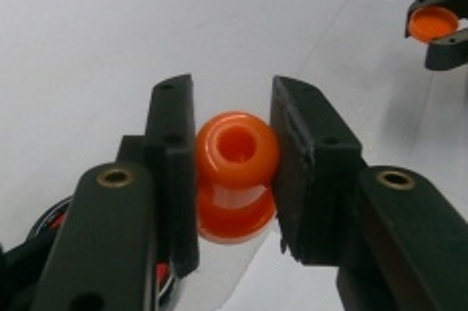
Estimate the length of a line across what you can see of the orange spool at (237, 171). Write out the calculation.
True span ~ 3.1 cm
Opposite edges: (237, 112), (237, 241)
Span in the image = 241 - 112 = 129 px
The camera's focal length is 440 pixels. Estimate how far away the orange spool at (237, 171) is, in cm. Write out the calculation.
Distance = focal length * true span / span in the image = 440 * 3.1 / 129 = 10.6 cm
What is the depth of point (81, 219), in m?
0.063
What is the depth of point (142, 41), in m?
0.313
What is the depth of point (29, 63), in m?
0.277
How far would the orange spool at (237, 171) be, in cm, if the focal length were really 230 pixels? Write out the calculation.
Distance = focal length * true span / span in the image = 230 * 3.1 / 129 = 5.5 cm
